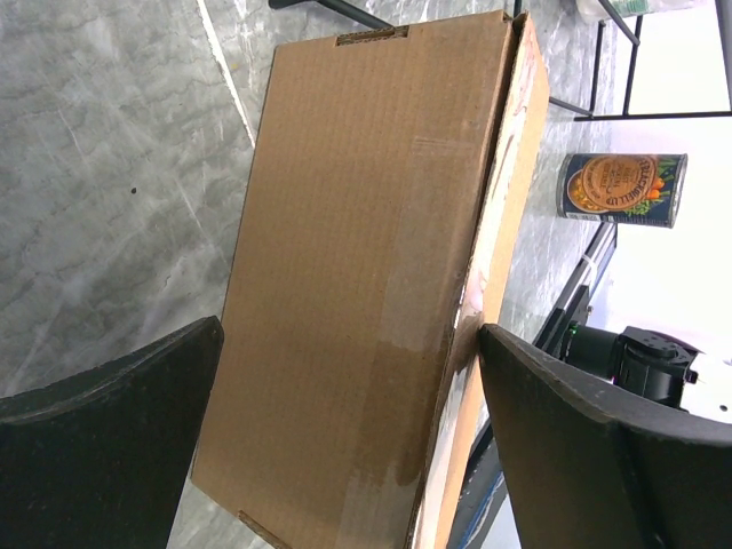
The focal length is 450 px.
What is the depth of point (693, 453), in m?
0.051
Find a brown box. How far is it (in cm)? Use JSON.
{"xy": [395, 157], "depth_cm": 13.8}
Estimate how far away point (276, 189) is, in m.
0.168
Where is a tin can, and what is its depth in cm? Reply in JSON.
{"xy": [603, 188], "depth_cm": 45.6}
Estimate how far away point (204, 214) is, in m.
0.166
